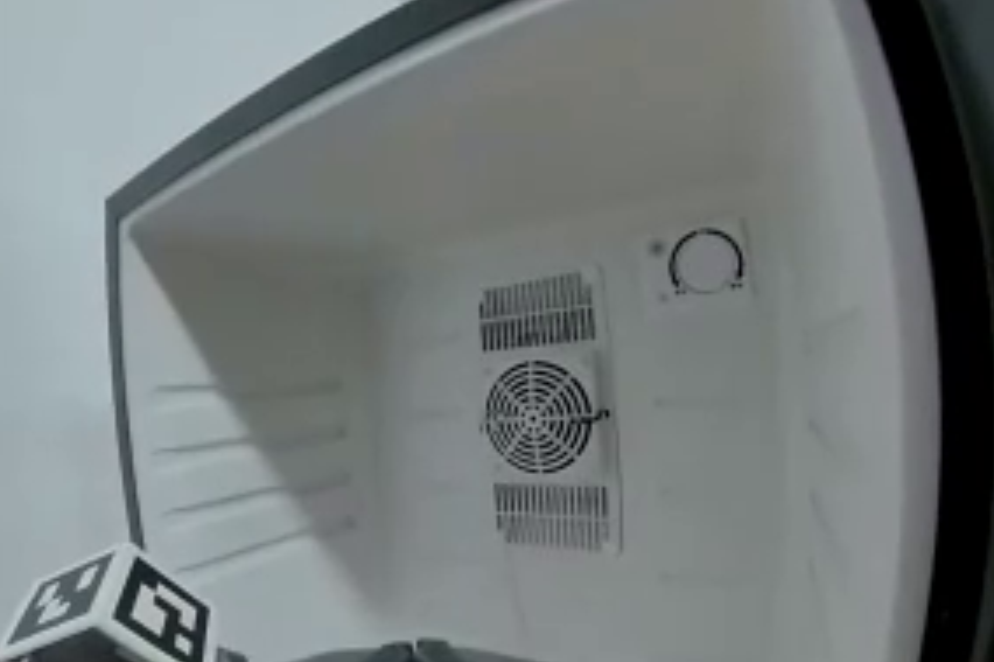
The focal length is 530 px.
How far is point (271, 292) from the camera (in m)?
0.36
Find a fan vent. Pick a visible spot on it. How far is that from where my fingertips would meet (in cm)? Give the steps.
Where the fingertips would meet: pixel (391, 622), depth ≈ 10.7 cm
Fan vent: pixel (540, 415), depth ≈ 35.3 cm
Forward = object depth - fingertip depth = 35.3 - 10.7 = 24.6 cm
Right of the fingertips ≈ 8.6 cm
Down from the fingertips ≈ -2.5 cm
Straight-line distance = √(forward² + right² + down²) = √(24.6² + 8.6² + (-2.5)²) = 26.2 cm
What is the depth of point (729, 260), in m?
0.28
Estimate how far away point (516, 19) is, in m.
0.14
